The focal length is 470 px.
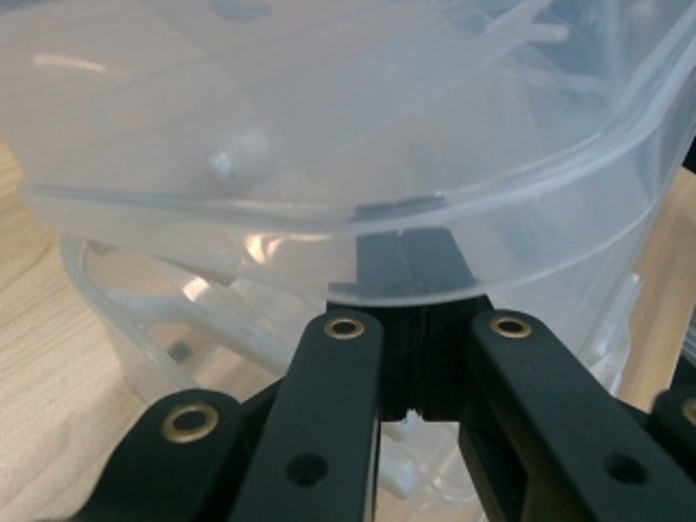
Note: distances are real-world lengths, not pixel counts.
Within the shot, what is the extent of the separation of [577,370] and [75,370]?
253 mm

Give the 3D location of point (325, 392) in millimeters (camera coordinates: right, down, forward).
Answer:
(-3, 18, 64)

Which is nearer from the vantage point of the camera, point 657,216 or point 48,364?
point 48,364

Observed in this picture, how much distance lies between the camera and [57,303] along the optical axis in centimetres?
26.5

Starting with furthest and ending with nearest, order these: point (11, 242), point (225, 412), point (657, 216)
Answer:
1. point (657, 216)
2. point (11, 242)
3. point (225, 412)

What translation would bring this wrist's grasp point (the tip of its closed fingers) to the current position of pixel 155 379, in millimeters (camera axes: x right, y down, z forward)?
(-108, 66, 140)

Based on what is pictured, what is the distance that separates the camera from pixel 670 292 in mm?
382

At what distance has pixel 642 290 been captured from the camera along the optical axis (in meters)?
0.38

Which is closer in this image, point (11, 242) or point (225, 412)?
point (225, 412)

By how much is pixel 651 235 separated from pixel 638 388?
0.17m

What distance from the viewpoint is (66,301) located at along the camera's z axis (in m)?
0.27

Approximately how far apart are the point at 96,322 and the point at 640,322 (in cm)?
37.4

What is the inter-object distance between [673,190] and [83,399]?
1.788ft

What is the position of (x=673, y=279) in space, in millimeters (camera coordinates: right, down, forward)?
(278, 16, 392)

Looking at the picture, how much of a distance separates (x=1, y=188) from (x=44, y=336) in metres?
0.11

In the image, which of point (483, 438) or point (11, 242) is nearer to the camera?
point (483, 438)

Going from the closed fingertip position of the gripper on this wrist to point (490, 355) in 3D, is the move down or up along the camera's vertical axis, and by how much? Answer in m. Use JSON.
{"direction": "down", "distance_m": 0.019}

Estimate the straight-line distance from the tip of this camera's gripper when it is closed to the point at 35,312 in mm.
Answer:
236

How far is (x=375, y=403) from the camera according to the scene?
6.2 cm

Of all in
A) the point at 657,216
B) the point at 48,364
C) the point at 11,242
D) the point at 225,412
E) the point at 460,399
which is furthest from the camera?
the point at 657,216

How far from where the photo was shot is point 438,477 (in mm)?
252

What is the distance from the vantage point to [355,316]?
8.2cm

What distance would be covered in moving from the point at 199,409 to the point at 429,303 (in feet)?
0.15

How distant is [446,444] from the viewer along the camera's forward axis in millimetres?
261

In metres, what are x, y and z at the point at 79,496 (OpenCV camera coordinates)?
(-0.121, 0.106, 0.215)

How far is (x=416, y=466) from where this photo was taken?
25.2cm

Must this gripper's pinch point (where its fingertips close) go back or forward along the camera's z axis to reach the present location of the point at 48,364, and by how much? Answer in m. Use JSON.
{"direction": "forward", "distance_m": 0.138}
